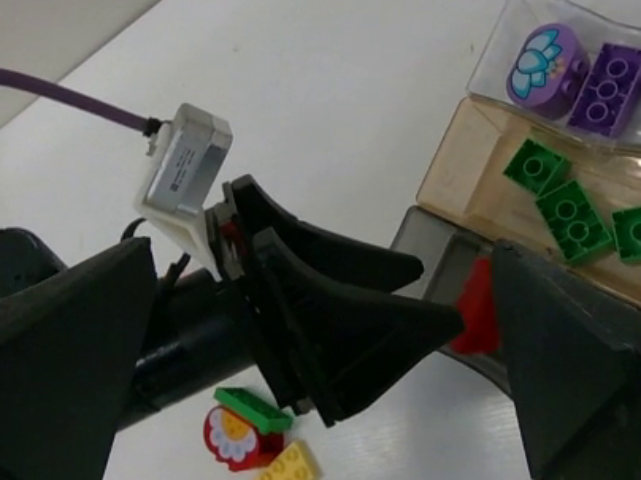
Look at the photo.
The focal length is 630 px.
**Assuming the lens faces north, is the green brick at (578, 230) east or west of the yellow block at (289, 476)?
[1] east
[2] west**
[1]

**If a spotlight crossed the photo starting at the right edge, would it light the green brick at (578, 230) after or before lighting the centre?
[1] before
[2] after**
[1]

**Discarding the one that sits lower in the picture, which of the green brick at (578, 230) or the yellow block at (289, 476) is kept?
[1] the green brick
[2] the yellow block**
[1]

